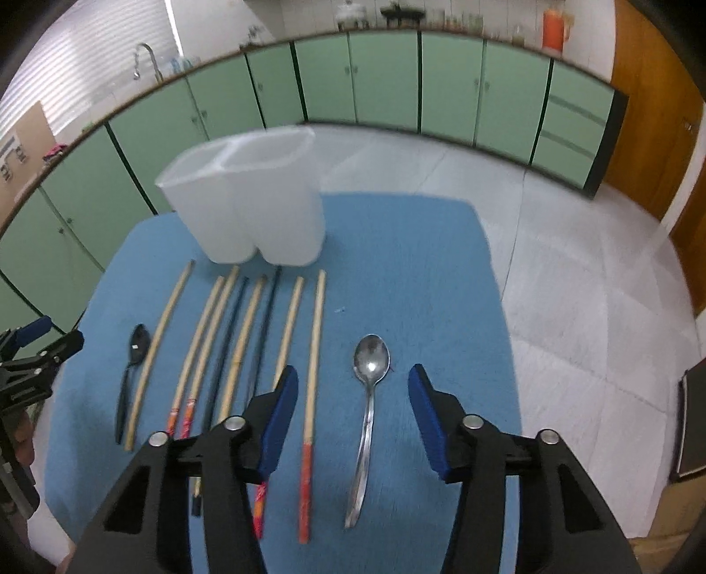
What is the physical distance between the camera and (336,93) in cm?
151.1

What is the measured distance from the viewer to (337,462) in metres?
0.168

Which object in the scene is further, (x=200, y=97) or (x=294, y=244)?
(x=200, y=97)

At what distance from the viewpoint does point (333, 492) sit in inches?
6.12

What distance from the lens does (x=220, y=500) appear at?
1.74 inches

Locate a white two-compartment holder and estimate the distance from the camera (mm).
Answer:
[247,198], 198 mm

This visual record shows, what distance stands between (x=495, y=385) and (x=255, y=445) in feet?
0.614

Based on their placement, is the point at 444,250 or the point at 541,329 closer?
the point at 444,250

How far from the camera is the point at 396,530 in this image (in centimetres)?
13.5

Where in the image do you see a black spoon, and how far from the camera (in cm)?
(139, 343), 22.2 cm

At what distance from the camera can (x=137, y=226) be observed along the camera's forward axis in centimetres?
38.1

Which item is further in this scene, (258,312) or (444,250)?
(444,250)

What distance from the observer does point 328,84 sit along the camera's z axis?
4.832 feet

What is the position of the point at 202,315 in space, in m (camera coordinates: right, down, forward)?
(-0.156, 0.016, 0.250)

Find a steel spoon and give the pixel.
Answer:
(368, 405)

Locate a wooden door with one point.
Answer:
(649, 110)

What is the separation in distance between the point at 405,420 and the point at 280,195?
0.193 metres

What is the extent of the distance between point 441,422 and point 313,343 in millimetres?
154

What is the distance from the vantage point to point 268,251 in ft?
0.842

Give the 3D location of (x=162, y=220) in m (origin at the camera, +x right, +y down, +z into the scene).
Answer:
(-0.332, -0.138, 0.371)

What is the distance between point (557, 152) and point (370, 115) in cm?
124.7

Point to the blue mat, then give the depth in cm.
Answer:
[423, 274], 25.5 cm
